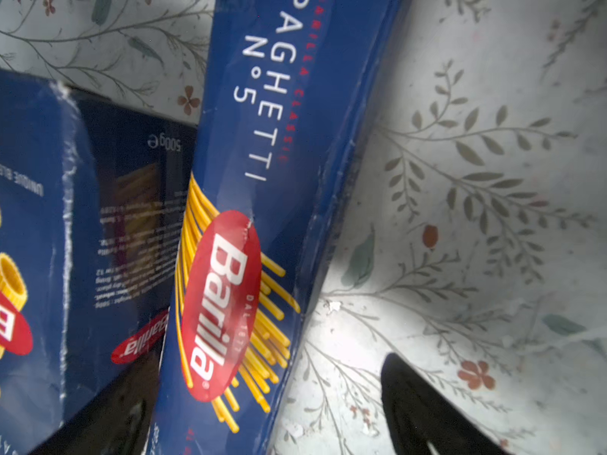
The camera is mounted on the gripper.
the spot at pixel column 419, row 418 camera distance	8.1 centimeters.
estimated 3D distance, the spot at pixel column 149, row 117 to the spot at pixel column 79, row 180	3.3 centimeters.
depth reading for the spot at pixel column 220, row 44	9.0 centimeters.
